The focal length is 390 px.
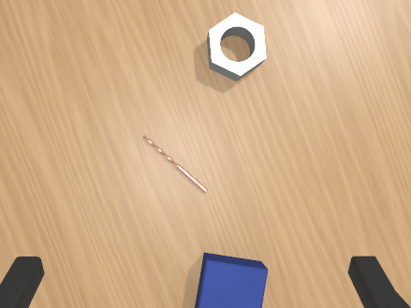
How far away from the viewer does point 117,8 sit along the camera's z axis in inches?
11.37

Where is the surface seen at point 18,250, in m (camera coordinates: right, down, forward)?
(-0.134, 0.069, 0.281)

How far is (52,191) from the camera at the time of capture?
0.930 ft

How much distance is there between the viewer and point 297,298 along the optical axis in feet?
0.968

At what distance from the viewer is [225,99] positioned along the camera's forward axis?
29.3 cm

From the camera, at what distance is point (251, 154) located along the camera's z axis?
29.4 cm

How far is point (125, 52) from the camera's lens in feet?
0.947

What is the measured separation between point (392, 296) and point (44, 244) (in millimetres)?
242

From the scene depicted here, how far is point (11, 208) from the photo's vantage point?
281 millimetres

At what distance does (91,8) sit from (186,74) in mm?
84

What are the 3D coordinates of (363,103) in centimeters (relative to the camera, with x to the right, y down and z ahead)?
(12.0, -3.9, 30.1)

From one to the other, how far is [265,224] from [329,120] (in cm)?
9.2

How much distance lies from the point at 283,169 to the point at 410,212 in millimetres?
104

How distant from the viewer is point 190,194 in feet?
0.953
